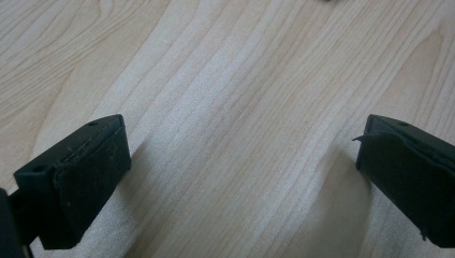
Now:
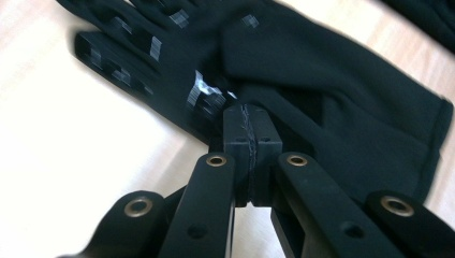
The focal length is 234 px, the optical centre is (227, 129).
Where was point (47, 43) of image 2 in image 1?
out of view
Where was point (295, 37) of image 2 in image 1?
out of view
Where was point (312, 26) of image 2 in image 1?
out of view
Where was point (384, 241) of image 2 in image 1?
on the gripper
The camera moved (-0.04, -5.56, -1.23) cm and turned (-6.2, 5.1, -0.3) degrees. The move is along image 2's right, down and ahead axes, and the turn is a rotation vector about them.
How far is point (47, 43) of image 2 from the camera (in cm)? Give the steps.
In image 1: out of view, so can't triangulate
Depth by eye ≈ 13.0 cm
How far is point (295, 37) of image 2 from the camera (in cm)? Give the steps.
In image 1: out of view, so can't triangulate
Depth by eye ≈ 13.8 cm
